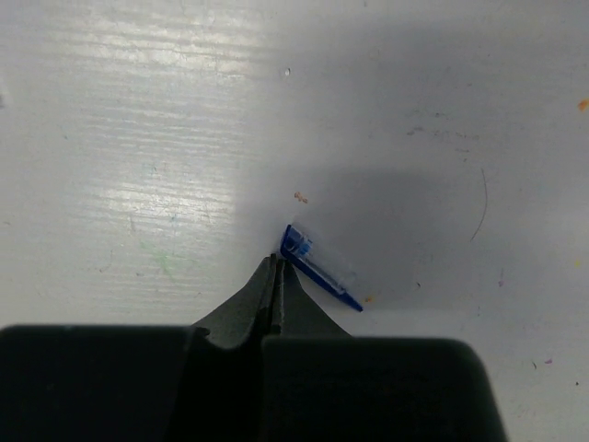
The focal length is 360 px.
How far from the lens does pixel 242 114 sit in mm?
130

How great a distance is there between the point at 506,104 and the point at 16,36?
0.172m

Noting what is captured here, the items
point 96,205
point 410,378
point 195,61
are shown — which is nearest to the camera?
point 410,378

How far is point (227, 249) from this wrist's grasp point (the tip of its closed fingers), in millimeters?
23

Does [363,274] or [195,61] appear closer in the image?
[195,61]

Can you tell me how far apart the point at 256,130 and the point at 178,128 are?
0.029 metres

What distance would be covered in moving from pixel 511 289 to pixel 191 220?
0.462 feet

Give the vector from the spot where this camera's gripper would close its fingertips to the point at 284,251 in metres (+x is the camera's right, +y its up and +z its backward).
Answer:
(0.002, 0.006, -0.001)

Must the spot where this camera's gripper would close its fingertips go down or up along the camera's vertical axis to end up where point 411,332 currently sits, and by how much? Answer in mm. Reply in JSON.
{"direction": "down", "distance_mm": 33}

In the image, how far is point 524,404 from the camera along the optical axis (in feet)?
0.602

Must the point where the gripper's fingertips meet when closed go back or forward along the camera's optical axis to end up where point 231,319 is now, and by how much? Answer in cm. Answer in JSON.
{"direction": "back", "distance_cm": 6.5}

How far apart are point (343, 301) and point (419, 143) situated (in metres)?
0.074

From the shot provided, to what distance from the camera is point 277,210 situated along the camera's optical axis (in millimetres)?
144

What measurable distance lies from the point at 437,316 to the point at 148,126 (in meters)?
0.145

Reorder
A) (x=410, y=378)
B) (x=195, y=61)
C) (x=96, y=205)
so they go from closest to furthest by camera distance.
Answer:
(x=410, y=378) → (x=195, y=61) → (x=96, y=205)

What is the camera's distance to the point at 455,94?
0.127m

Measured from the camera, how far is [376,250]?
15.0 cm

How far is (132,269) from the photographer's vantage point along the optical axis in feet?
0.506

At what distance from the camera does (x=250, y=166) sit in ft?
0.450

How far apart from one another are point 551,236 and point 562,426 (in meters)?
0.116

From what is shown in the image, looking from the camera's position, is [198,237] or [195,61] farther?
[198,237]

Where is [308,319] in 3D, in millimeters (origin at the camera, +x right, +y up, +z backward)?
(4, -23, -84)

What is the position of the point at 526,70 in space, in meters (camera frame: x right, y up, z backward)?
(0.081, 0.053, -0.124)

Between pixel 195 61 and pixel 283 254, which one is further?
pixel 283 254

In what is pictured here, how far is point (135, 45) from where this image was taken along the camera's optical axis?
12.1cm

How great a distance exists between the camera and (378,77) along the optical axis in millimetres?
125

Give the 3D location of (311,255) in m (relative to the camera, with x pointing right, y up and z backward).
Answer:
(0.008, -0.013, -0.151)
